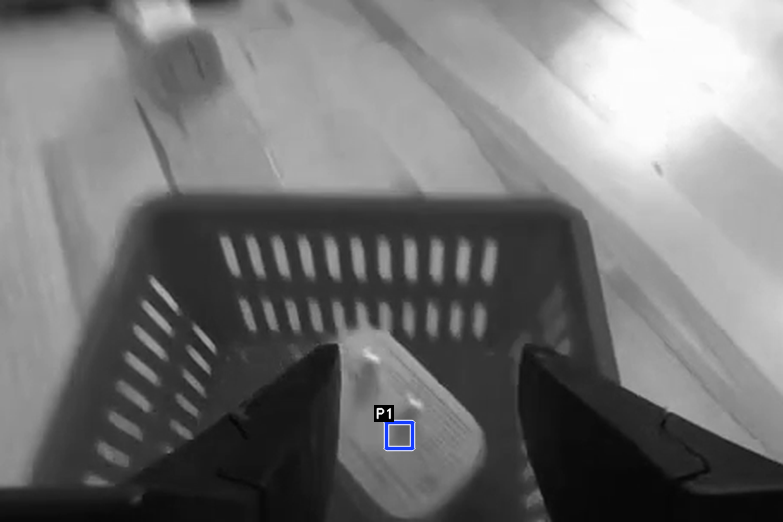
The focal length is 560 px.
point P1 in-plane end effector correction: left: 0.8 cm; down: 2.0 cm
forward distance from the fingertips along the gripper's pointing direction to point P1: 0.7 cm
